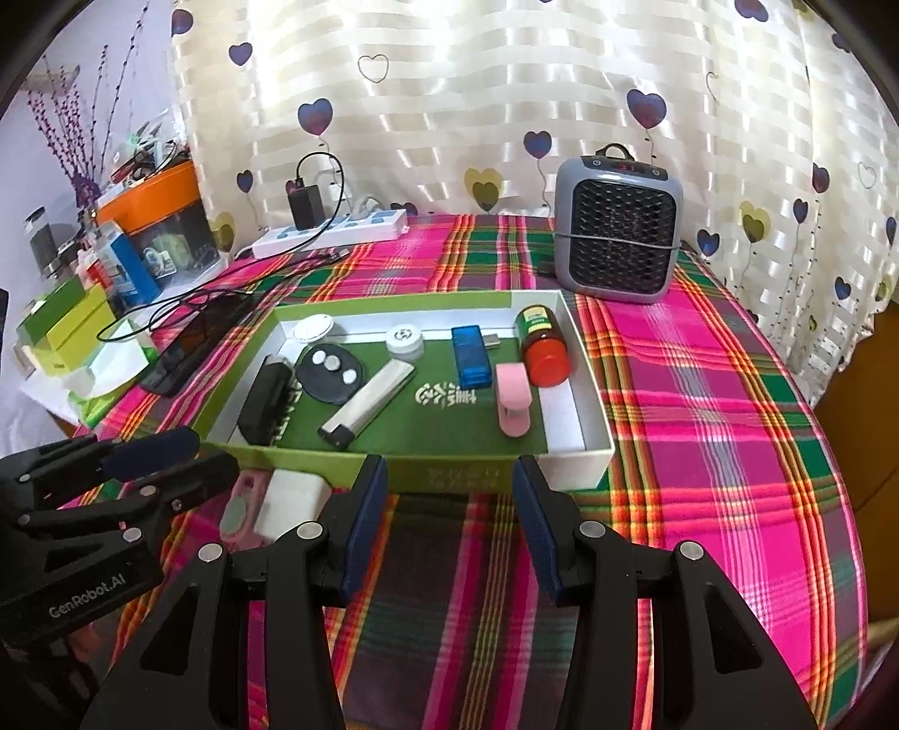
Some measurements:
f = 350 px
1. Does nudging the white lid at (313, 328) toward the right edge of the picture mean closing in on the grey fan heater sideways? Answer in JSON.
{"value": "yes"}
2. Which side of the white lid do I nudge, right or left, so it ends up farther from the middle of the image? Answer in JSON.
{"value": "right"}
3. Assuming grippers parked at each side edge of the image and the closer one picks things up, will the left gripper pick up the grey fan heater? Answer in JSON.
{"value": "no"}
